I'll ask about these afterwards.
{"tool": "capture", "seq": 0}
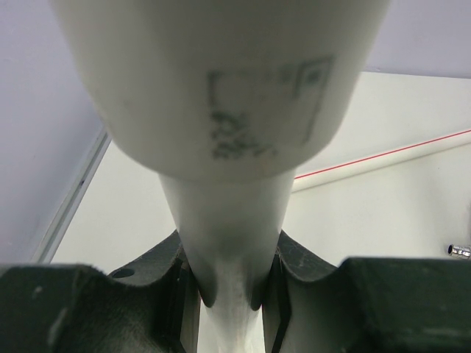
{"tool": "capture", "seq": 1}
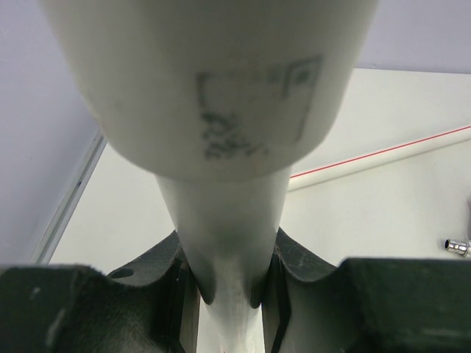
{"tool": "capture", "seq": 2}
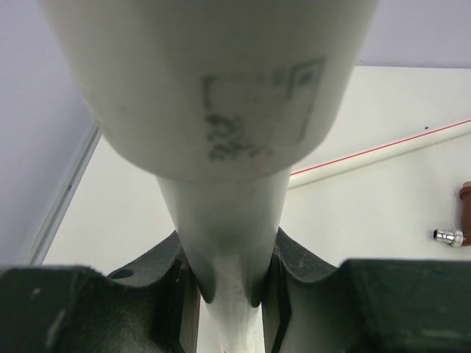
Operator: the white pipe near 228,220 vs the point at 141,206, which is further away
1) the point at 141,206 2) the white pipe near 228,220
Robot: 1)
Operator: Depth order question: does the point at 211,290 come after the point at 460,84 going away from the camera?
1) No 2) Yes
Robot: 1)
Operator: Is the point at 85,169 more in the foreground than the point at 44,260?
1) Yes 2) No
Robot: 2)
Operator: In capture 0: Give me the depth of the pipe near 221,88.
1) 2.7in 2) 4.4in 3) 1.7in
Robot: 3)
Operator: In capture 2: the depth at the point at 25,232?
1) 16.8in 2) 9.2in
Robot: 1)
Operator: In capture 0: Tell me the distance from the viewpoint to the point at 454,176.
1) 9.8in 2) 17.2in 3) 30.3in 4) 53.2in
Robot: 2)
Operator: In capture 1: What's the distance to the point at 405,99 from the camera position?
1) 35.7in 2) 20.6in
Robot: 2)
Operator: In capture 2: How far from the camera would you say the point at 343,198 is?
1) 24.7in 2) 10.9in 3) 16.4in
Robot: 3)
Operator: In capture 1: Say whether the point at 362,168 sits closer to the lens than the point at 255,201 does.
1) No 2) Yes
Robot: 1)
